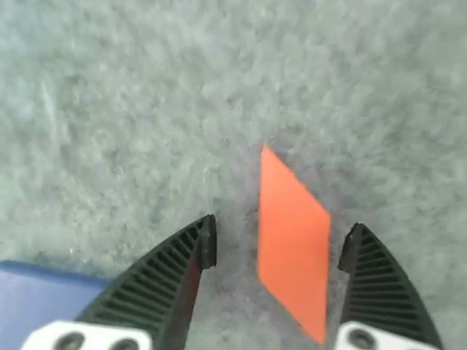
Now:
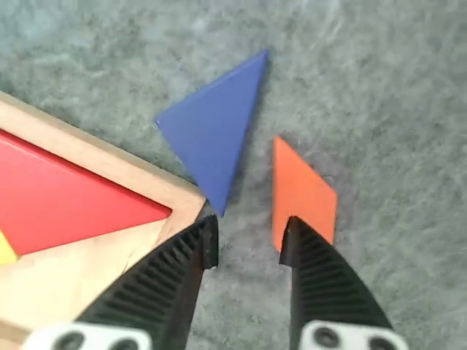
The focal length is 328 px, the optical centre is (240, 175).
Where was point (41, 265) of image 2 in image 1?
out of view
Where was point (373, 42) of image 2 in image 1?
[116, 134]
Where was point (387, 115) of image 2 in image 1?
[159, 200]
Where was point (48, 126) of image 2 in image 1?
out of view
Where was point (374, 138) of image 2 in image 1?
[154, 227]
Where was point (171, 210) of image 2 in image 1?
out of view
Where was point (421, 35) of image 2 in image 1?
[163, 117]
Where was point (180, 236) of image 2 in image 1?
on the gripper
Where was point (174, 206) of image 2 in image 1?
out of view
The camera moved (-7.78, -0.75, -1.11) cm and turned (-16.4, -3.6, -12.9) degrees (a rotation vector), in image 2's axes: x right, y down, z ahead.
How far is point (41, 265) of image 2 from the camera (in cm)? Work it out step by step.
Same point in image 1: out of view, so can't triangulate
Depth ≈ 14.9 cm
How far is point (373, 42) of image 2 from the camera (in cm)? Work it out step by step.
Same point in image 1: (116, 134)
Lens distortion: small
With the camera's turn undone = (116, 134) rotated by (16.4, 3.6, 12.9) degrees = (153, 8)
Parallax in x = 153 − 373 = -220 px
Pixels from centre = 153 − 240 = -87 px
Depth = (focal length × move right − pixels from centre × move ahead) ÷ parallax = (328 × (-7.78) − (-87) × (-1.11)) ÷ (-220) = (-2551.84 − 96.57) ÷ (-220) = -2648.41 ÷ (-220) = 12.0 cm
